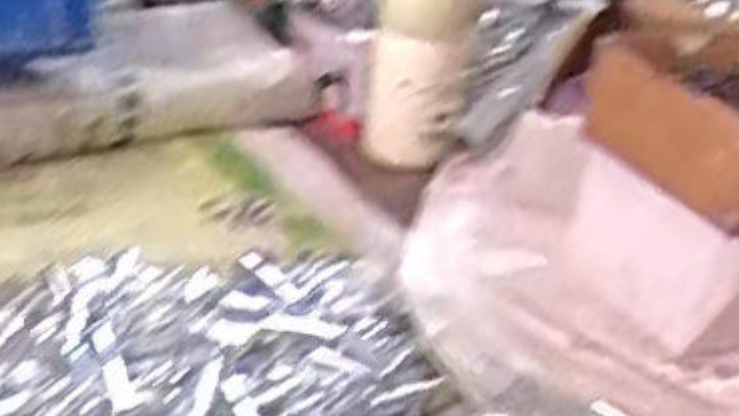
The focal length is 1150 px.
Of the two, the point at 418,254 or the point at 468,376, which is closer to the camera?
the point at 468,376

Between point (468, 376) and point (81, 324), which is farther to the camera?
point (468, 376)

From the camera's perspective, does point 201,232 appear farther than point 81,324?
Yes

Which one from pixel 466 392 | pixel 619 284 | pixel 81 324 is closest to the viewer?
pixel 81 324

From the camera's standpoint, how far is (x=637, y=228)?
649 mm

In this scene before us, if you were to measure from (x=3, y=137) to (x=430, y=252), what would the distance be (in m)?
0.292

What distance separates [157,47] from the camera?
2.851 feet

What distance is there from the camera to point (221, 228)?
75.4cm

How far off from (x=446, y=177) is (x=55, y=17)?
0.982 ft

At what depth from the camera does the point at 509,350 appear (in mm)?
650

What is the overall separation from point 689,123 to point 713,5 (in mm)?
456

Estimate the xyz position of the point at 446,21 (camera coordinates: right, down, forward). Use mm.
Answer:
(52, -126, 786)

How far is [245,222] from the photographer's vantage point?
75.9cm

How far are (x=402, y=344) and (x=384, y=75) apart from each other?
0.283 m

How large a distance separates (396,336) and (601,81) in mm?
209

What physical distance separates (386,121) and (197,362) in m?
0.345

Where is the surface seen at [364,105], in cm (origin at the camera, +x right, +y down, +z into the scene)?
(-0.4, -7.7, 87.1)

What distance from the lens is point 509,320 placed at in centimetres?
67.3

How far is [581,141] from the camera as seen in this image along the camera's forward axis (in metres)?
0.696

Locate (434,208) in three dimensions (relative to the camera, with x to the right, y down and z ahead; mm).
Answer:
(44, 0, 776)

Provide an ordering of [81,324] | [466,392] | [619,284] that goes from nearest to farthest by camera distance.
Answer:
[81,324]
[466,392]
[619,284]

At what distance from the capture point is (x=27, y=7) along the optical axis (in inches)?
28.47

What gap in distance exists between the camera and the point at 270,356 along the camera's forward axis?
1.853ft
